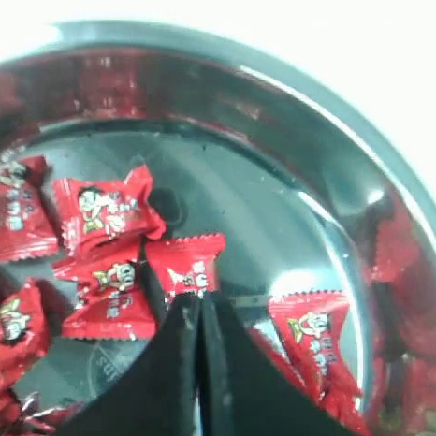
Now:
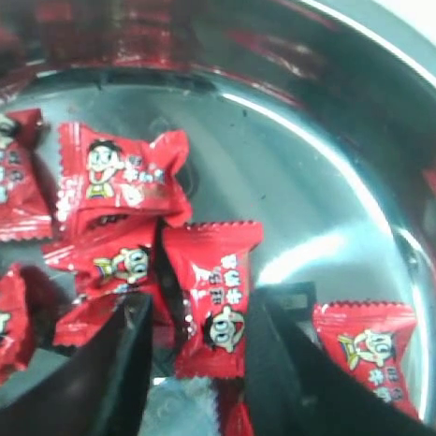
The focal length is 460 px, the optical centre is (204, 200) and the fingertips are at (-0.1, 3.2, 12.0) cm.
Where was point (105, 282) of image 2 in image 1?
[101, 289]
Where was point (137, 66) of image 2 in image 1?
[117, 118]
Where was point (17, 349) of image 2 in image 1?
[37, 341]
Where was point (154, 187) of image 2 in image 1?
[132, 213]
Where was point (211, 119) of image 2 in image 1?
[178, 153]
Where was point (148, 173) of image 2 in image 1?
[125, 203]
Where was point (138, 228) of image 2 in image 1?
[126, 247]
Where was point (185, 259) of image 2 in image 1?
[164, 267]
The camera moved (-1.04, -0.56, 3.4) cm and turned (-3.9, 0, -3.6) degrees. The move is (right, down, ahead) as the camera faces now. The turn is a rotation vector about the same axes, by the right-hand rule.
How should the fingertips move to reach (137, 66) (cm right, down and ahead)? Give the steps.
Match in image 1: (117, 118)
Lens distortion: small
Corrected for the turn = (117, 118) rotated by (3.9, 0, 3.6) degrees = (122, 80)
Disparity in x = 122 - 137 = -15 px
Pixels from centre = 122 - 204 = -82 px
Depth = (focal length * move right - pixels from centre * move ahead) / disparity = (460 * (-1.04) - (-82) * 3.4) / (-15) = (-478.4 - (-278.8)) / (-15) = -199.6 / (-15) = 13.3 cm
Right of the camera = (x - centre x) * depth / focal length = (137 - 204) * 13.3 / 460 = -1.9 cm
Down from the camera = (y - centre y) * depth / focal length = (66 - 200) * 13.3 / 460 = -3.9 cm
Offset = (right, down, depth) - fingertips = (-1.9, -3.9, 13.3) - (-0.1, 3.2, 12.0) = (-1.8, -7.1, 1.3) cm
Between the fingers? no
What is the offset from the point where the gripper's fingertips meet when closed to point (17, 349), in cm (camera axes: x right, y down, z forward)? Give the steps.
Match in image 1: (37, 341)
Lens distortion: small
Corrected for the turn = (37, 341) rotated by (3.9, 0, 3.6) degrees = (33, 297)
Disparity in y = 297 - 349 = -52 px
Pixels from centre = 297 - 200 = 97 px
Depth = (focal length * move down - pixels from centre * move ahead) / disparity = (460 * (-0.56) - 97 * 3.4) / (-52) = (-257.6 - 329.8) / (-52) = -587.4 / (-52) = 11.3 cm
Right of the camera = (x - centre x) * depth / focal length = (17 - 204) * 11.3 / 460 = -4.6 cm
Down from the camera = (y - centre y) * depth / focal length = (349 - 200) * 11.3 / 460 = 3.7 cm
Offset = (right, down, depth) - fingertips = (-4.6, 3.7, 11.3) - (-0.1, 3.2, 12.0) = (-4.5, 0.5, -0.7) cm
Between the fingers? maybe
